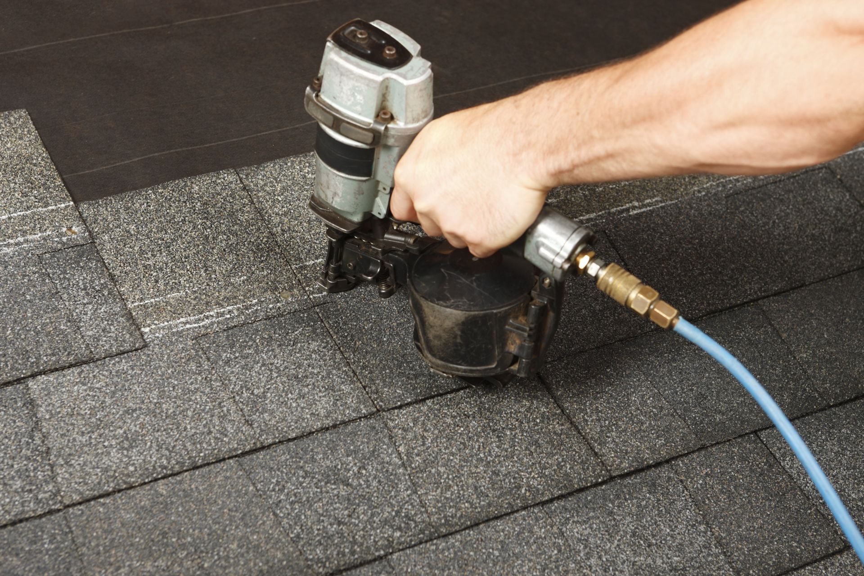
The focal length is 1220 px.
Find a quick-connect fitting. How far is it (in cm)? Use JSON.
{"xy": [628, 290], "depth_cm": 85.3}
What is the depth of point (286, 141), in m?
1.191
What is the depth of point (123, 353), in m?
0.981
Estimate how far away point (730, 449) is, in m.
0.988
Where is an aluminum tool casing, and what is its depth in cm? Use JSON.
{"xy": [366, 117], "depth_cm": 87.3}
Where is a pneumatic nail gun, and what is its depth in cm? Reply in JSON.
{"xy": [390, 255], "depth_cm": 97.4}
